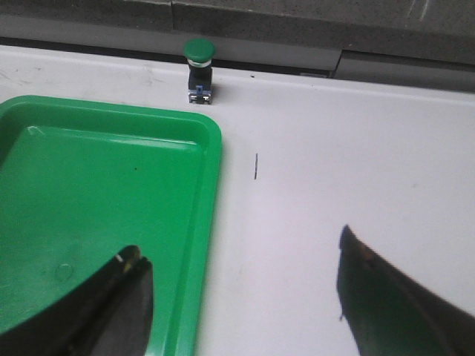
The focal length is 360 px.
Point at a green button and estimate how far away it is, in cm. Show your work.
Pixel: (198, 50)
Edge pixels: (183, 50), (214, 50)
Size in pixels = 214 − 183 = 31 px
Real size ≈ 3.7 cm
Distance = focal length × real size / size in pixels = 360 × 3.7 / 31 = 43.0 cm
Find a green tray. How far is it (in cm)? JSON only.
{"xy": [99, 178], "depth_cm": 40.7}
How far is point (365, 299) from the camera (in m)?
0.093
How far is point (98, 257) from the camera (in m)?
0.356
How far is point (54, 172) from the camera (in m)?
0.407
